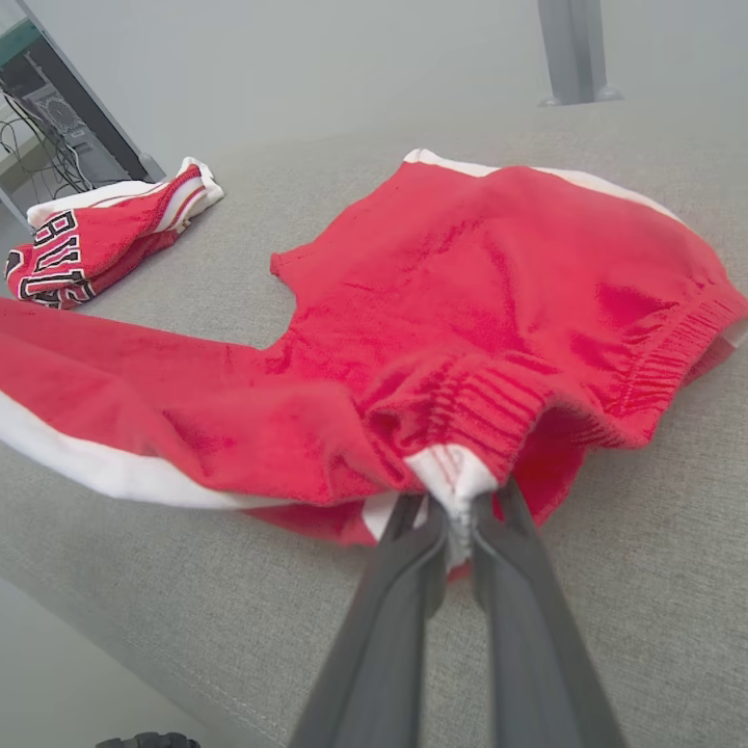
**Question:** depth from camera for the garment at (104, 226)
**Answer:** 43.2 centimetres

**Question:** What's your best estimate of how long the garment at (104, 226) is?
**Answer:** 17.7 centimetres

